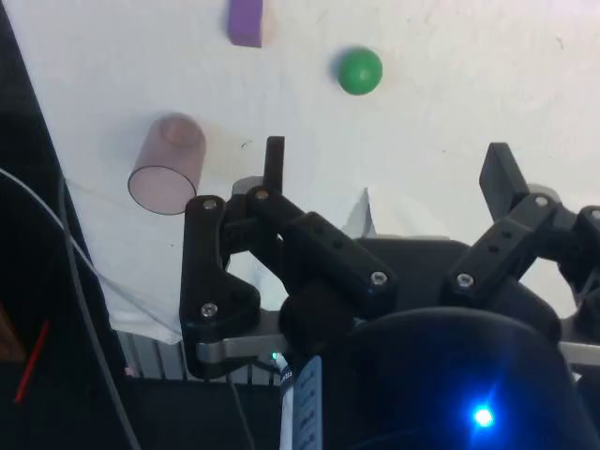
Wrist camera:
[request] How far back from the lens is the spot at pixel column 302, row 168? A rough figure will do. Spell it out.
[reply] Six hundred seventy-five millimetres.
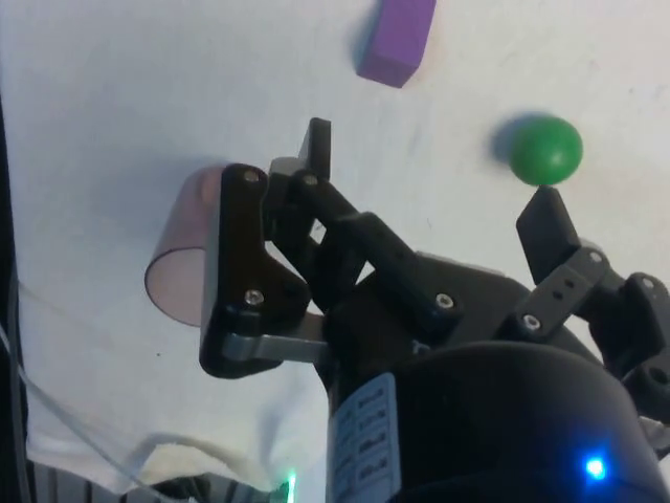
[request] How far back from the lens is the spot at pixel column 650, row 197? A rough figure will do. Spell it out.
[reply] Four hundred fifty millimetres.
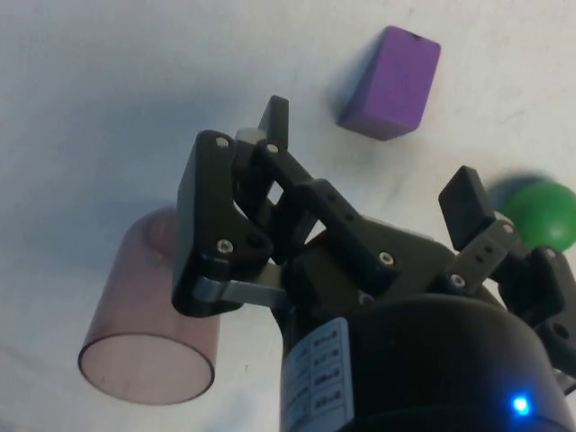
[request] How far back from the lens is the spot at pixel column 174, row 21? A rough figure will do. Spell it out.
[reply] Two hundred fifty-eight millimetres.
